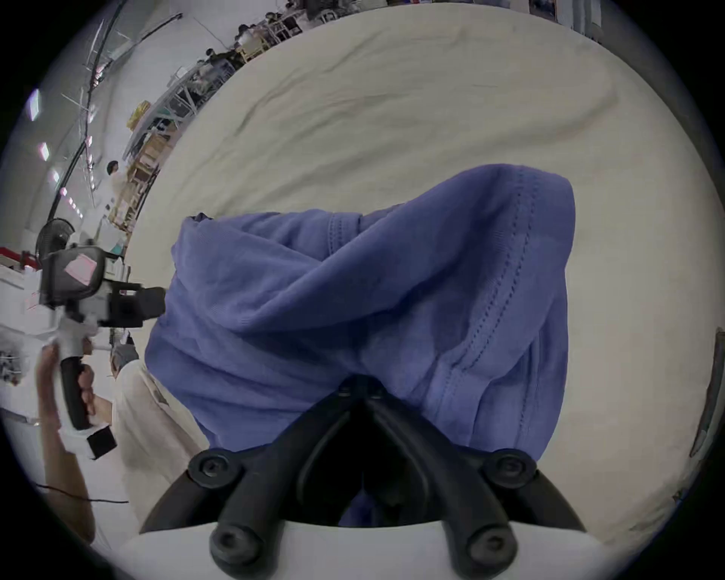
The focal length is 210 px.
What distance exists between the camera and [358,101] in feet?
0.504

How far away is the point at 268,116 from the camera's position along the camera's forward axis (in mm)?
209

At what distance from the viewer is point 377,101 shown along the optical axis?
147 millimetres
